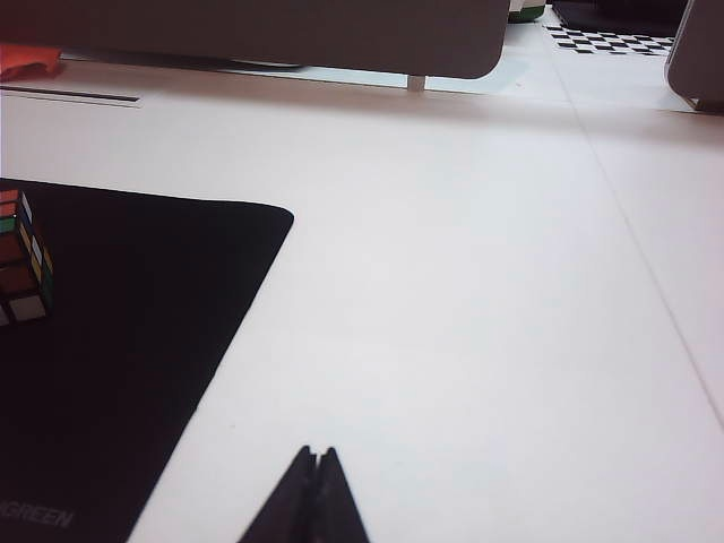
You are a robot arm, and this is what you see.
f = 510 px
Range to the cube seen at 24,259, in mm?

281

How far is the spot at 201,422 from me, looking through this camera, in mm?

254

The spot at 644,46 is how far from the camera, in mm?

932

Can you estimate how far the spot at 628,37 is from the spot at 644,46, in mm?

69

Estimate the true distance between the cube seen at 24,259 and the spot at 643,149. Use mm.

565

